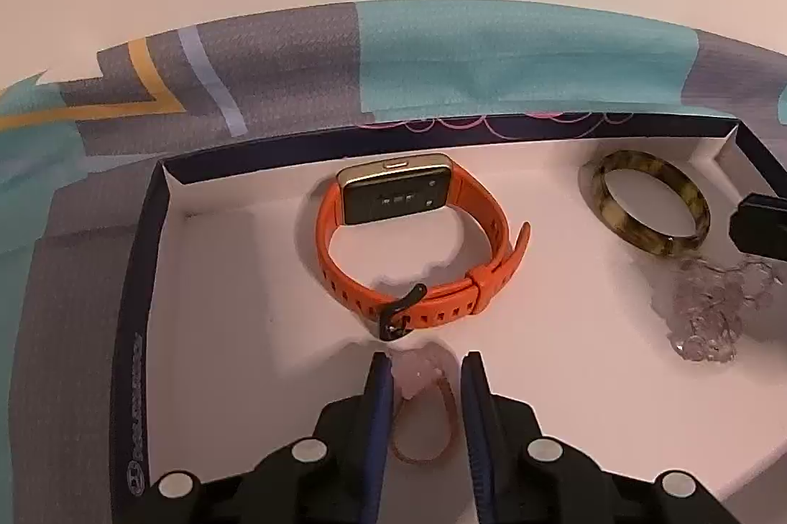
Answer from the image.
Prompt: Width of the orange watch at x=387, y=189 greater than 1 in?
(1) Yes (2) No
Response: 1

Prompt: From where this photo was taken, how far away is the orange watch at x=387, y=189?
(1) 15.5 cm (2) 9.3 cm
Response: 1

